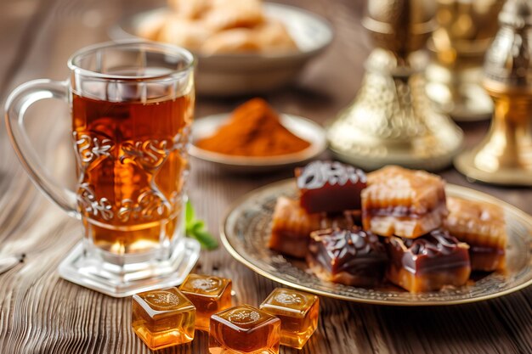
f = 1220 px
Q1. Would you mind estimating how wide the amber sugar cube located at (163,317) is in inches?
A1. 1.2 in

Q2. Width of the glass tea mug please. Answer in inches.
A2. 3.2 in

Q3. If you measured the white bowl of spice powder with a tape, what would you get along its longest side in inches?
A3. 3.5 in

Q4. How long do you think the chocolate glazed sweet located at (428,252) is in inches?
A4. 1.6 in

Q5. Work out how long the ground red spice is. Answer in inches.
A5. 3.0 in

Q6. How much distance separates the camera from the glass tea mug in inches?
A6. 24.1 in

